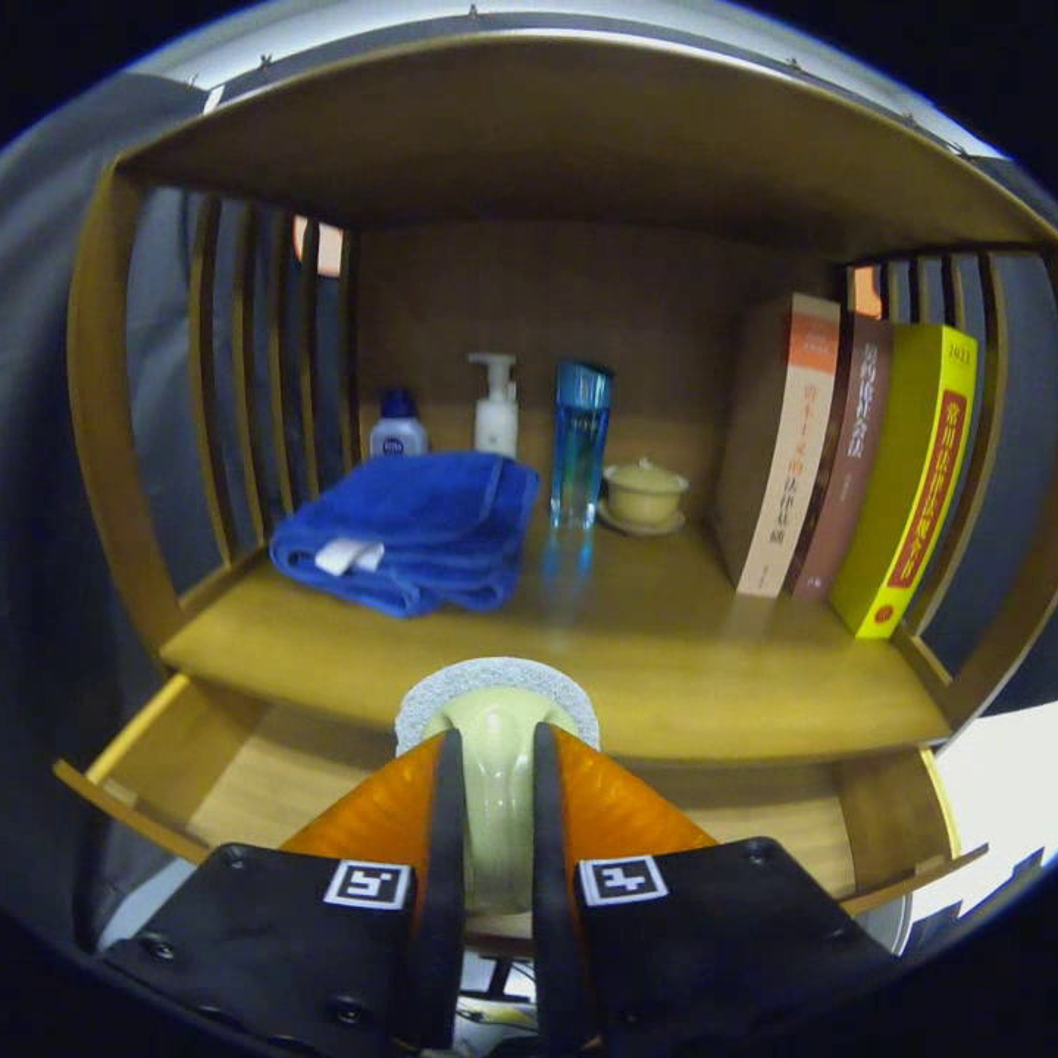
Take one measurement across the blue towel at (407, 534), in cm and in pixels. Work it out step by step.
Actual size ≈ 19.8 cm
Edge pixels: (270, 543), (527, 528)
Size in the image = sqrt((527 - 270)^2 + (543 - 528)^2) = 257 px
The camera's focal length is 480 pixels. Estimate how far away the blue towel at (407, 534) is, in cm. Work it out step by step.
Distance = focal length * actual size / size in the image = 480 * 19.8 / 257 = 37.0 cm
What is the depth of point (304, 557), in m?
0.35
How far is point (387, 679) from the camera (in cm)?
27.0
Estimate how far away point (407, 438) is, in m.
0.50
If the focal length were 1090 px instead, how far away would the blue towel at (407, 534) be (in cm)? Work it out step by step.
Distance = focal length * actual size / size in the image = 1090 * 19.8 / 257 = 84.0 cm
